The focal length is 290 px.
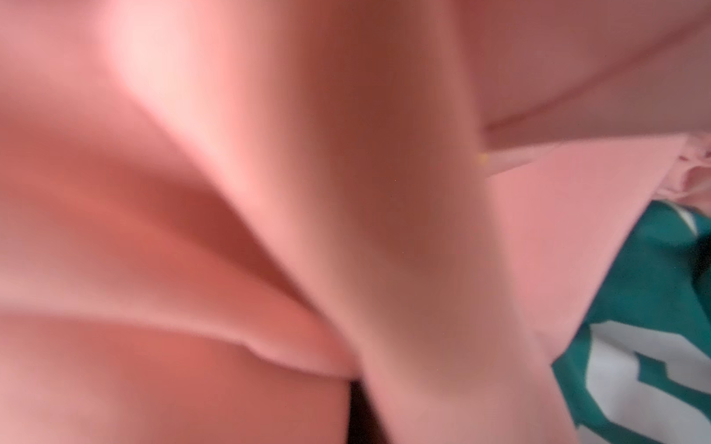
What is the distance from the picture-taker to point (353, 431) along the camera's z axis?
0.070m

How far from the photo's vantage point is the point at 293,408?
6.2 centimetres

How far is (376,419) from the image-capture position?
0.231 feet

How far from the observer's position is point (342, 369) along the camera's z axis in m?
0.068

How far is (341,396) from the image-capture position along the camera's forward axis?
2.65 inches
